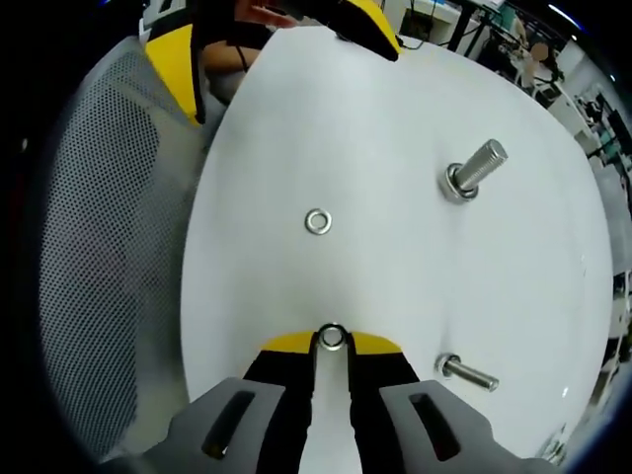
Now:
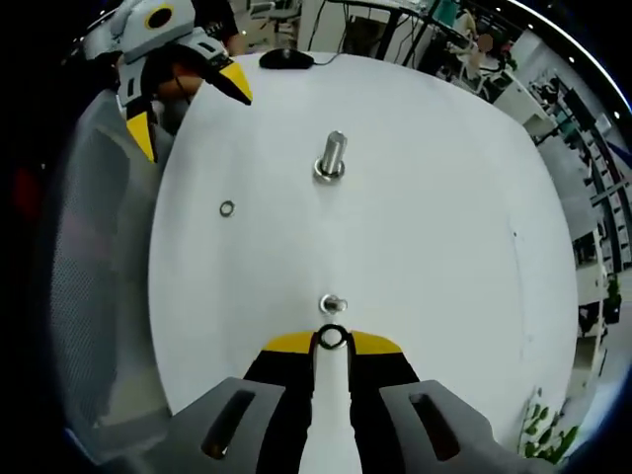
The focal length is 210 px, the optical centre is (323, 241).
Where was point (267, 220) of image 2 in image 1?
[382, 245]
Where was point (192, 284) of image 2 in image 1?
[257, 333]
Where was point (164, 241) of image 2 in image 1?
[209, 259]
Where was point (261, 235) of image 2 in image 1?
[373, 268]
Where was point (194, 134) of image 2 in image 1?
[256, 105]
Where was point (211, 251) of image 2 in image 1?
[293, 286]
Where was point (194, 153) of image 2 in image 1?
[258, 129]
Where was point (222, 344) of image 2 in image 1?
hidden
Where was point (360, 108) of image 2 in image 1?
[464, 106]
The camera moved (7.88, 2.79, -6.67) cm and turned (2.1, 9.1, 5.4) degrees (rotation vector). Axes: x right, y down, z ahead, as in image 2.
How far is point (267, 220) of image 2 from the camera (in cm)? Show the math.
In image 1: (382, 245)
Lens distortion: small
Corrected for the turn = (382, 245) rotated by (-2.1, -9.1, -5.4) degrees = (348, 249)
Disparity in x = 348 − 267 = 81 px
Pixels from centre = 348 − 323 = 25 px
Depth = (focal length × move right − pixels from centre × move ahead) ÷ disparity = (210 × 7.88 − 25 × (-6.67)) ÷ 81 = (1654.8 − (-166.75)) ÷ 81 = 1821.55 ÷ 81 = 22.5 cm
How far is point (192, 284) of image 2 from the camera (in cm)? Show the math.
In image 1: (257, 333)
Lens distortion: too large to triangulate
Depth by eye ≈ 18.8 cm
